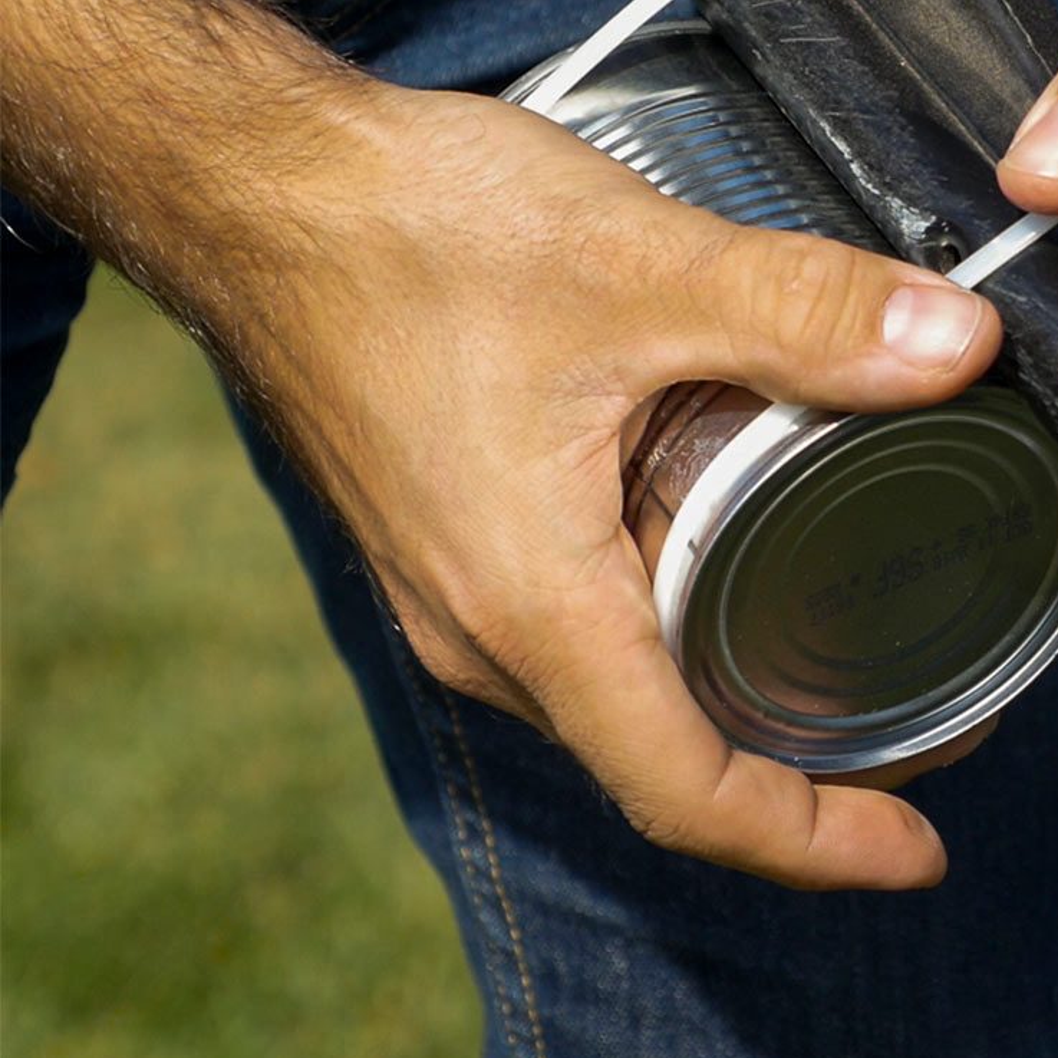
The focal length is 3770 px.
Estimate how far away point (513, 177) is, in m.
0.629
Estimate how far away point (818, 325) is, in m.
0.609
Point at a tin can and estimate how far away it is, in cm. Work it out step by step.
Location: (826, 503)
Opposite edges: (635, 38), (945, 740)
Size in pixels = √((945 − 635)² + (740 − 38)²) = 767 px
True size ≈ 13.6 cm
Distance = focal length × true size ÷ size in pixels = 3770 × 13.6 ÷ 767 = 66.8 cm
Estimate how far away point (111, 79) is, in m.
0.687
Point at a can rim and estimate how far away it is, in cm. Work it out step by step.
Location: (750, 480)
Opposite edges: (684, 501), (1035, 676)
Size in pixels = √((1035 − 684)² + (676 − 501)²) = 392 px
True size ≈ 6.6 cm
Distance = focal length × true size ÷ size in pixels = 3770 × 6.6 ÷ 392 = 63.5 cm
